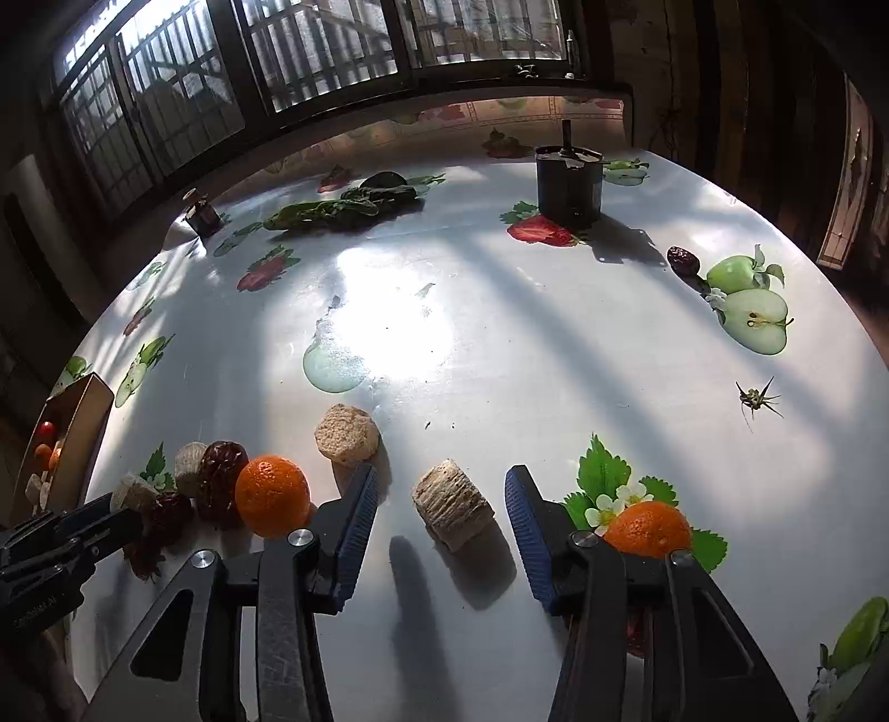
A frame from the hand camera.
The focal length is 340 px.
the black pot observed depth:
22.2cm
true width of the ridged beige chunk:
2.1cm
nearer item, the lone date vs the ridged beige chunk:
the ridged beige chunk
